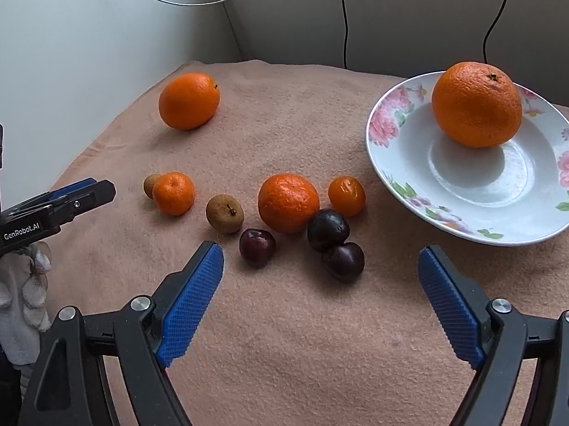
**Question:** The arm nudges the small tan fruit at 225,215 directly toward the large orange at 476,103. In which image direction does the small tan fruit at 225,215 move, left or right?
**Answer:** right

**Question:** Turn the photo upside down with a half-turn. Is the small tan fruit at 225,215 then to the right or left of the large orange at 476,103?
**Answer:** right

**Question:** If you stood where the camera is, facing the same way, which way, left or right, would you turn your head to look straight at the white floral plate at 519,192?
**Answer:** right

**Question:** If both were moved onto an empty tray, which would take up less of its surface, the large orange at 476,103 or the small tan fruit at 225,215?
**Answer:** the small tan fruit

